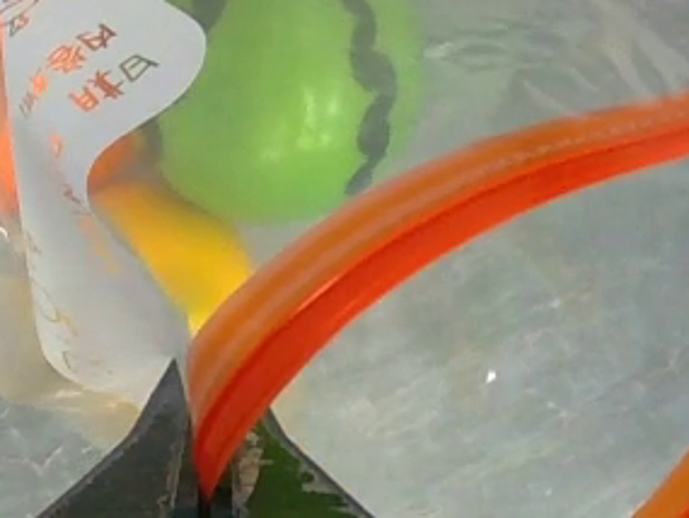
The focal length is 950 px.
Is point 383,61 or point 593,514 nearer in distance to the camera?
point 383,61

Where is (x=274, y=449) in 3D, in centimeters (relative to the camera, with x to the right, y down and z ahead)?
(-0.8, 2.1, 10.4)

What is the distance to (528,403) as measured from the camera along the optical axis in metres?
0.419

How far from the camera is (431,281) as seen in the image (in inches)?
15.43

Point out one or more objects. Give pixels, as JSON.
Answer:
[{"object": "clear zip-top bag", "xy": [523, 228]}, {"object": "yellow fruit", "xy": [172, 252]}, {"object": "green striped melon", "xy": [293, 71]}, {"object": "red zipper strip", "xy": [499, 168]}]

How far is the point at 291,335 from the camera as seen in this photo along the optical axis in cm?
11.6

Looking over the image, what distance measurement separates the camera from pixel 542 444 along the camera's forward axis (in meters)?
0.428

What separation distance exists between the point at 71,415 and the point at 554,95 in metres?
0.230

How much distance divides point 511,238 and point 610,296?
0.178 ft

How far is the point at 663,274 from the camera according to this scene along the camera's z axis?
1.368ft

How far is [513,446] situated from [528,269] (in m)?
0.081

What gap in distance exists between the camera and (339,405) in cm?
39.6

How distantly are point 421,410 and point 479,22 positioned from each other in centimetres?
16.0

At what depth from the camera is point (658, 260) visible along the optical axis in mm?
414

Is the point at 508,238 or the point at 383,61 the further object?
the point at 508,238

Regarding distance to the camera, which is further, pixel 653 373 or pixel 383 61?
pixel 653 373

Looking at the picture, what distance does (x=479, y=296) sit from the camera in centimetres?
39.8

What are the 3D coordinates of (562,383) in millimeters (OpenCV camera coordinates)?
(92, 53, 420)
